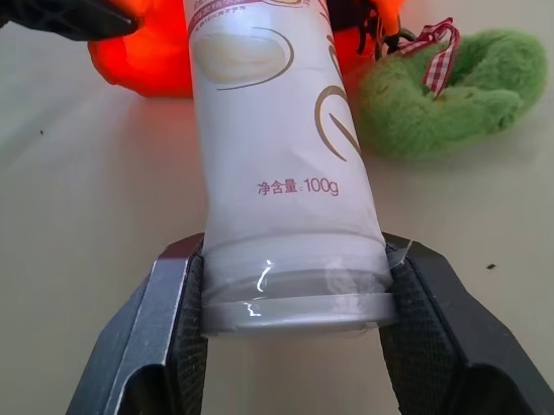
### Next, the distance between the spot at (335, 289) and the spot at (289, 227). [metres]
0.015 m

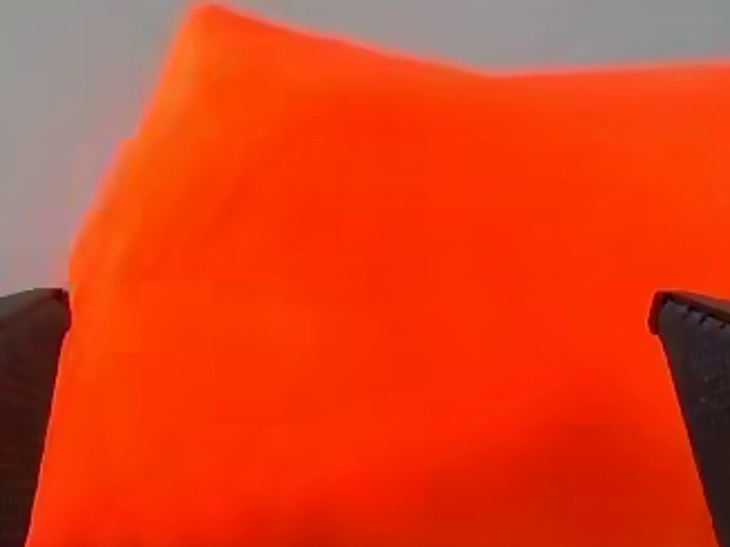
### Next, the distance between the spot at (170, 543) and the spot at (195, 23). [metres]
0.120 m

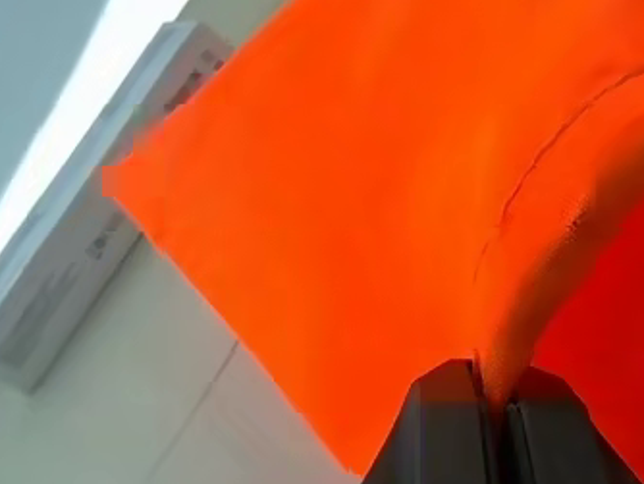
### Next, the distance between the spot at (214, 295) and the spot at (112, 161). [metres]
0.207 m

